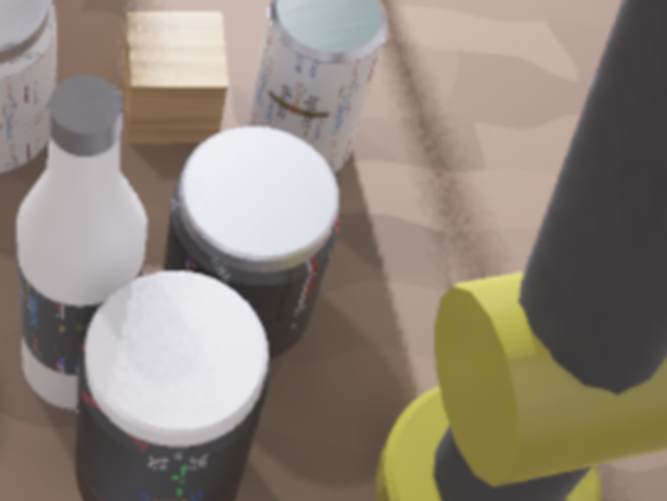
Q1. Hey, which is nearer the camera, the bottle at pixel [74, 234] or the can at pixel [317, 62]? Reply in plain English.
A1. The bottle is nearer the lens.

Q2. In this picture, how far from the camera is the block at pixel [175, 77]? Reply in plain English.
A2. Looks like 31.1 inches.

Q3. what's the real distance the block at pixel [175, 77] to point [50, 52]
Reply in plain English.
A3. That's roughly 3.1 inches.

